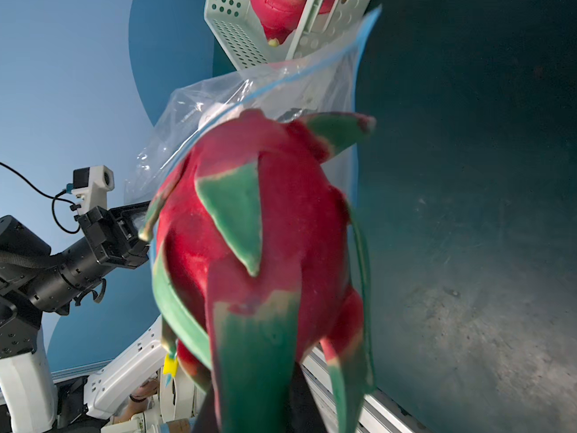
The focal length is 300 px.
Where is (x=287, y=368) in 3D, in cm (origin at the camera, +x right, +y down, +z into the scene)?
(-0.1, 3.5, 7.4)

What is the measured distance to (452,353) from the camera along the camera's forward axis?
0.274 meters

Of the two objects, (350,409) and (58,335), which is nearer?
(350,409)

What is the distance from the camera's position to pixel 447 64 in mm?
275

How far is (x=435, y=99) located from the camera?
0.929 feet

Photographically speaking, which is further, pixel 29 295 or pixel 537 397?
pixel 29 295

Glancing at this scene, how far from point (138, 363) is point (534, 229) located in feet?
1.688

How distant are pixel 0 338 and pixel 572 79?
0.579 meters

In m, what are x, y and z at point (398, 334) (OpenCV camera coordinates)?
(0.105, 0.108, 0.314)

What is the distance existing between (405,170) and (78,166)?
685 mm

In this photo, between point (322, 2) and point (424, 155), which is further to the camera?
point (322, 2)

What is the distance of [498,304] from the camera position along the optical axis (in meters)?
0.248

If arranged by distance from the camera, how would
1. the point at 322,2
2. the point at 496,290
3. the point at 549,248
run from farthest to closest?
the point at 322,2 > the point at 496,290 > the point at 549,248

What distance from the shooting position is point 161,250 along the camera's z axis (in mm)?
83

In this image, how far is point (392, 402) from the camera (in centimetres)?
32.2

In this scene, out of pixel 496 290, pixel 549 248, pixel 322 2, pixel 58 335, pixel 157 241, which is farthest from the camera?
pixel 58 335

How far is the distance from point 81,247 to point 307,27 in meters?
0.352

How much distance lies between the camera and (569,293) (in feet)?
0.716

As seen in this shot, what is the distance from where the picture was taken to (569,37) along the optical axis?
217 millimetres

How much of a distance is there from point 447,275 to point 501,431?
0.109 meters

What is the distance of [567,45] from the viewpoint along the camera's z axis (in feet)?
0.714

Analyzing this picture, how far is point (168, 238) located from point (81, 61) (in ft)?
2.458

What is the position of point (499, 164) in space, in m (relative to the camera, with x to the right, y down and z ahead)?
(0.151, -0.035, 0.246)
